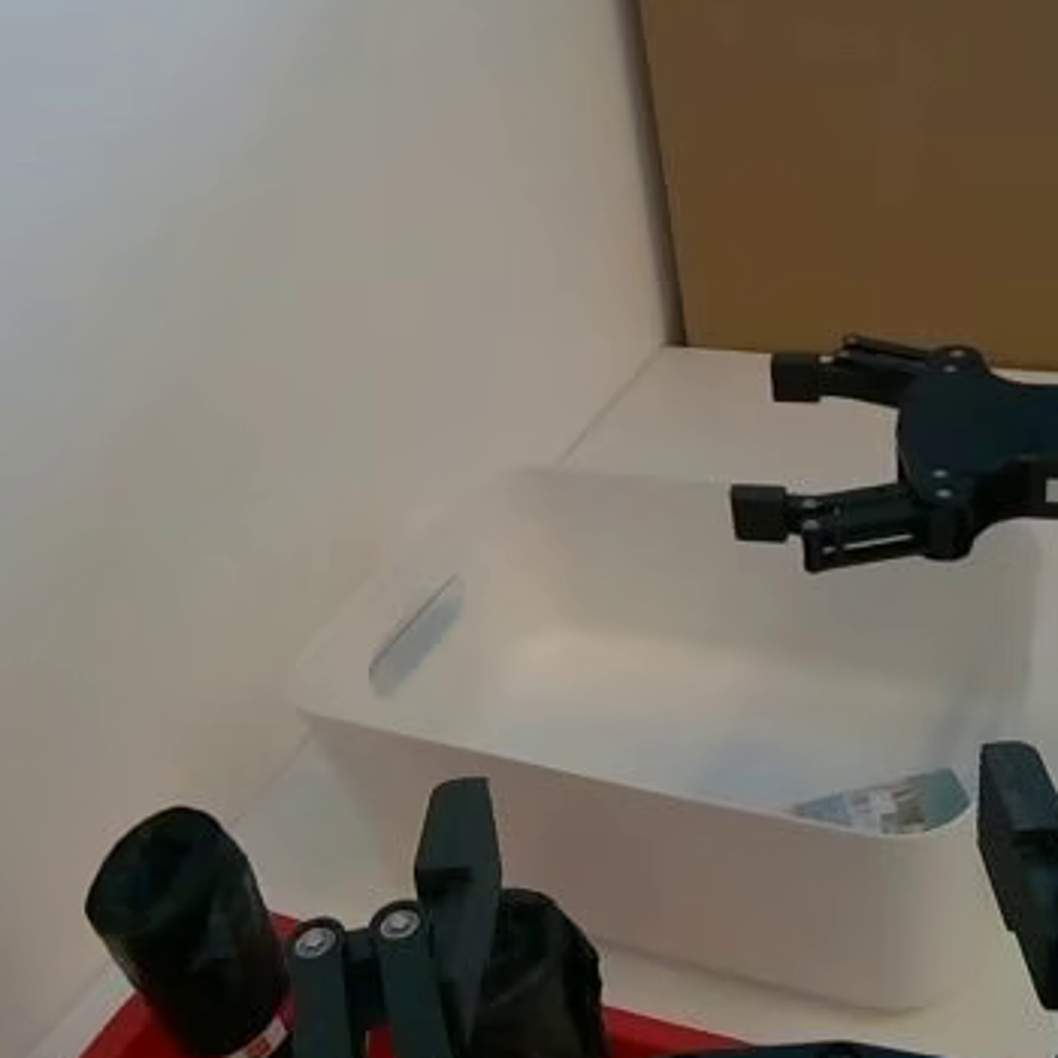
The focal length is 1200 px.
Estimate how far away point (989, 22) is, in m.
0.810
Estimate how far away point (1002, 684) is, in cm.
54.1
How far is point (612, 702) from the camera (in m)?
0.635
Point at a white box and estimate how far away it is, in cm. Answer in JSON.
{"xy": [645, 675], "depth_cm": 64.5}
